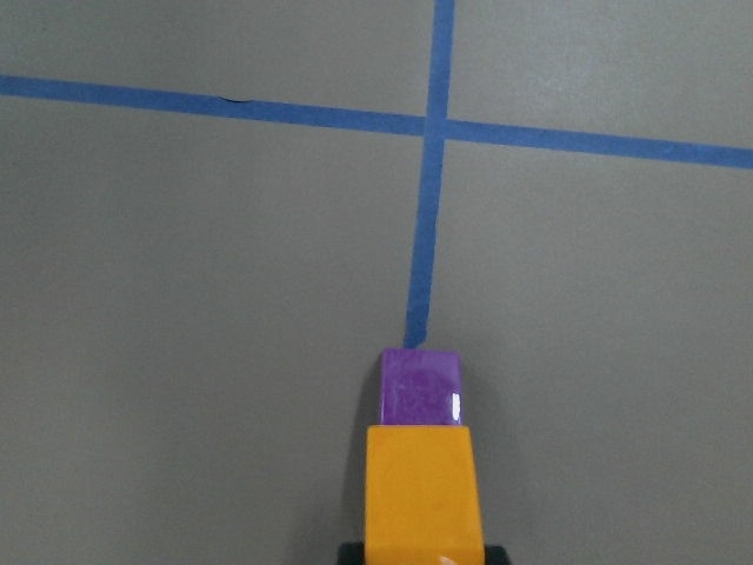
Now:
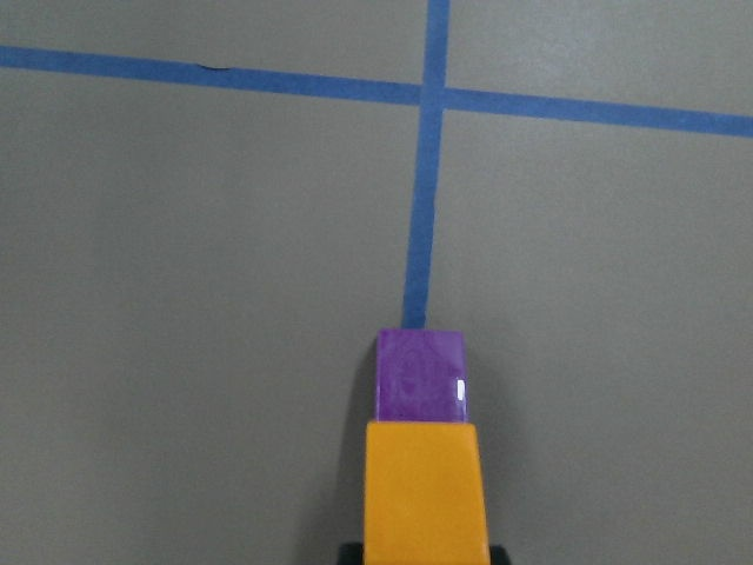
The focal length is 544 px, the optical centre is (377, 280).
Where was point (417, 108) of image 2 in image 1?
[420, 138]
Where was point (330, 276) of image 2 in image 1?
[339, 293]
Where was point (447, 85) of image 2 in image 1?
[449, 117]
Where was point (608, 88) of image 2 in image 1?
[598, 120]
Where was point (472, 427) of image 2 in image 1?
[467, 435]
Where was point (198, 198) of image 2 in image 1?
[220, 220]
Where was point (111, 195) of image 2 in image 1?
[141, 218]
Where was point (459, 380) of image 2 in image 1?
[456, 395]
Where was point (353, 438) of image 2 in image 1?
[360, 441]
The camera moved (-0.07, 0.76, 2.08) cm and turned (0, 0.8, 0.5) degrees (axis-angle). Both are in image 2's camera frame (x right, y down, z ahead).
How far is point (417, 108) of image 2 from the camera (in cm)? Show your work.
Match in image 1: (420, 138)
Lens distortion: small
Corrected for the turn = (420, 138) rotated by (0, -0.8, -0.5) degrees = (411, 138)
Parallax in y = 138 - 108 = 30 px
Pixels from centre = 138 - 280 = -142 px
Depth = (focal length · move down - pixels from centre · move ahead) / parallax = (544 · 0.76 - (-142) · 2.08) / 30 = (413.44 - (-295.36)) / 30 = 708.8 / 30 = 23.6 cm
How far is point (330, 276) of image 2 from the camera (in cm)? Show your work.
Match in image 1: (339, 293)
Lens distortion: small
Corrected for the turn = (339, 293) rotated by (0, -0.8, -0.5) degrees = (331, 293)
Parallax in y = 293 - 276 = 17 px
Pixels from centre = 293 - 280 = 13 px
Depth = (focal length · move down - pixels from centre · move ahead) / parallax = (544 · 0.76 - 13 · 2.08) / 17 = (413.44 - 27.04) / 17 = 386.4 / 17 = 22.7 cm
